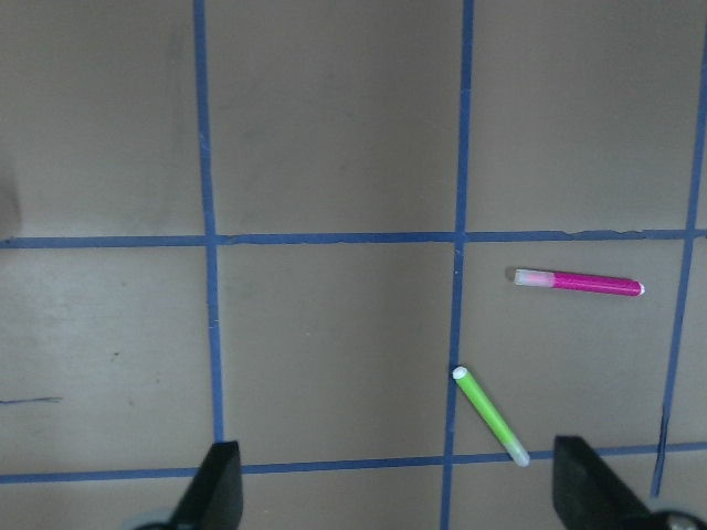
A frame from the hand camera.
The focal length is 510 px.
What's the camera depth reading for point (568, 443)?
13.8 centimeters.
So how far away from us is point (460, 319) in this picture?
52.0 centimeters.
What's the 3D distance point (182, 283) to point (460, 319)?
27.5 centimeters.
How far back from the lens is point (182, 283)?
48.6 centimeters.
